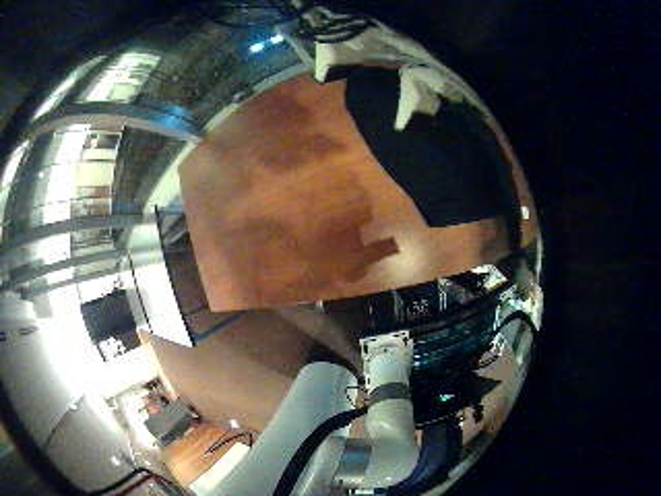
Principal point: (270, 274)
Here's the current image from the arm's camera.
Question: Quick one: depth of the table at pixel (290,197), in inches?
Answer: 12.5

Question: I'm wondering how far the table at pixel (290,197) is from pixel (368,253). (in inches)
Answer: 7.9

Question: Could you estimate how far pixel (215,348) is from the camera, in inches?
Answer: 77.0

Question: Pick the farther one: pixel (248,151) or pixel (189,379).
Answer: pixel (189,379)

